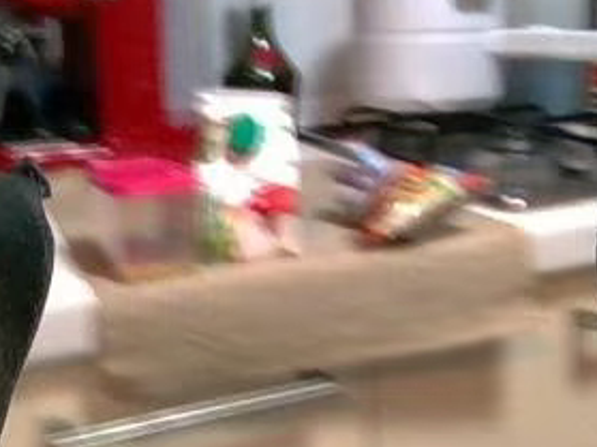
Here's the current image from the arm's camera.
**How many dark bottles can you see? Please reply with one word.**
One

**Give me the range from the camera to the point at (x=245, y=110).**
598 millimeters.

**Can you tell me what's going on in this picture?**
A blurry view of a kitchen counter shows a beige cloth with a pink-lidded container, a white carton, a dark bottle and a colorful packet on or near it, beside a stove.

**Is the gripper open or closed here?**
Can't tell from this view

**From this vantage point, how far off is the point at (x=467, y=398)?**
712 millimeters.

**farther from camera: the point at (x=559, y=317) or the point @ (x=82, y=52)?**
The point @ (x=82, y=52).

